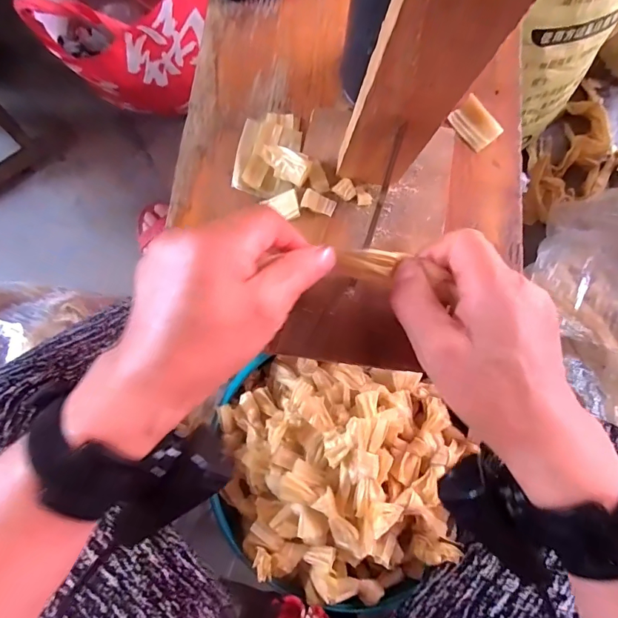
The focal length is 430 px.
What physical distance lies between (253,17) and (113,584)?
1.420ft

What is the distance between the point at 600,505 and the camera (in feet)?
0.616

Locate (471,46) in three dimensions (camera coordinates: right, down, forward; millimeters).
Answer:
(57, -92, 151)

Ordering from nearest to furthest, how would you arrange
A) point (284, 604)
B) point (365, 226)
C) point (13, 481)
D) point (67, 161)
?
point (13, 481)
point (365, 226)
point (284, 604)
point (67, 161)

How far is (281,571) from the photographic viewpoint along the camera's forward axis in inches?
14.56

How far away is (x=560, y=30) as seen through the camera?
1.756ft

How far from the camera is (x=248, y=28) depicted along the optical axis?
32.0 cm

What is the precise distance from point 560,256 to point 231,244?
1.833 ft

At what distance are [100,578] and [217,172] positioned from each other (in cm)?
30.4

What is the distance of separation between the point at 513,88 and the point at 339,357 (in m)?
0.237

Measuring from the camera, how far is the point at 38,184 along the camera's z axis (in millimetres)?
770

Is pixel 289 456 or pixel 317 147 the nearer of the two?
pixel 317 147

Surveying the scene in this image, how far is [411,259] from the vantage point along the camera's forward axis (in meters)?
0.241

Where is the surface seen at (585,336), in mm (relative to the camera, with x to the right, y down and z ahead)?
(326, 32, 510)

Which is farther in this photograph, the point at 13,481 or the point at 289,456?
the point at 289,456

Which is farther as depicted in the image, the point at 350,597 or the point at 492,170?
the point at 350,597

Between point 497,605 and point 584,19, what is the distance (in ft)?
2.113

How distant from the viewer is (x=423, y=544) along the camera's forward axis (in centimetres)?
38.8

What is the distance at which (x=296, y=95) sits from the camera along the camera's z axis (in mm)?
309

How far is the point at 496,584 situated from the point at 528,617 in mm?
28

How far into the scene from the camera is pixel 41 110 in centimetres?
73.4

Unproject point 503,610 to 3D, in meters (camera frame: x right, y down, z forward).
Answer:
(0.146, 0.227, 0.325)

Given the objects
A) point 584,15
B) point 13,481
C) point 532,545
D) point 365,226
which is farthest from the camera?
point 584,15
